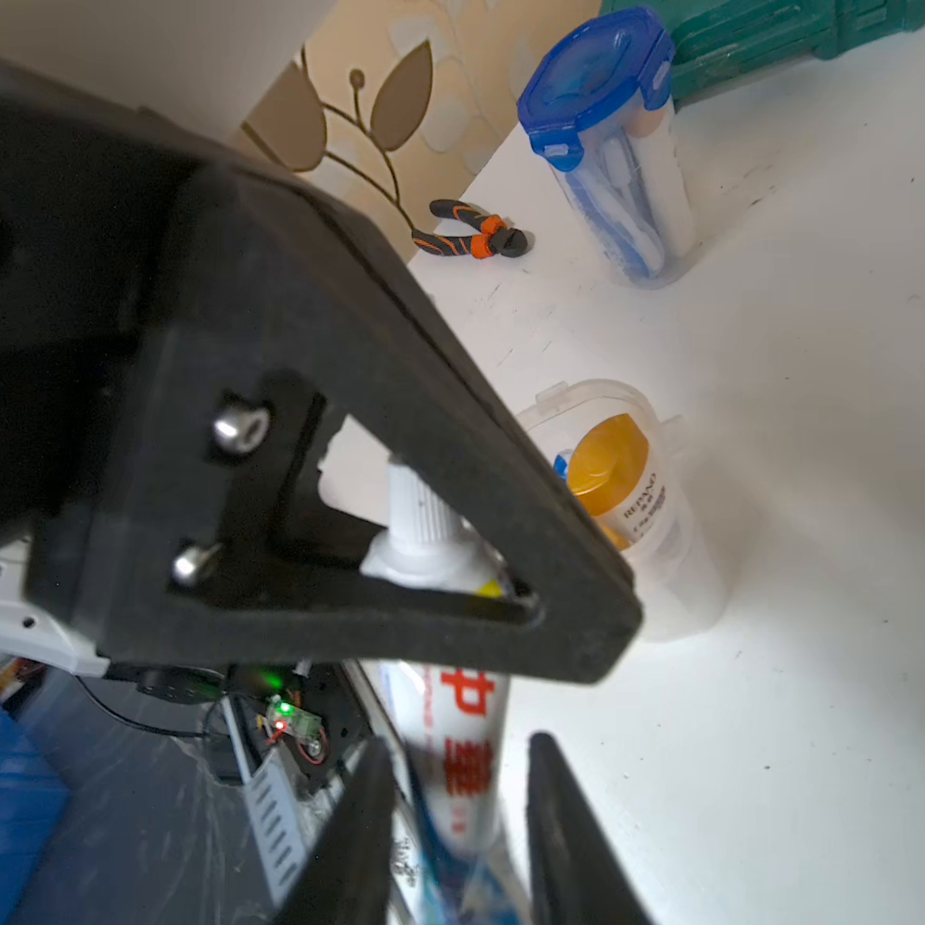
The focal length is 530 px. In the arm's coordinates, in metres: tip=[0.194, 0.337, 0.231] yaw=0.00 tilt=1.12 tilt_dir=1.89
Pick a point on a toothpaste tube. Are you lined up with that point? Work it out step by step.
Toothpaste tube: pixel (464, 707)
Going straight down, the gripper lands at: (459, 767)
Gap right in the image ≈ 0.004 m
Gap up in the image ≈ 0.009 m
Image right, in the arm's axes = (cos(yaw), sin(yaw)) = (cos(0.00), sin(0.00)) = (1.000, 0.000)
Image up, in the arm's axes = (-sin(yaw), cos(yaw)) = (0.000, 1.000)
Move = gap right × image right + gap up × image up = 0.004 × (1.000, 0.000) + 0.009 × (0.000, 1.000) = (0.004, 0.009) m
Target = tip + move = (0.194, 0.337) + (0.004, 0.009) = (0.198, 0.346) m
Distance to move = √(0.004² + 0.009²) = 0.010 m
Lined up (within 0.02 m)? 0.010 < 0.02, so yes
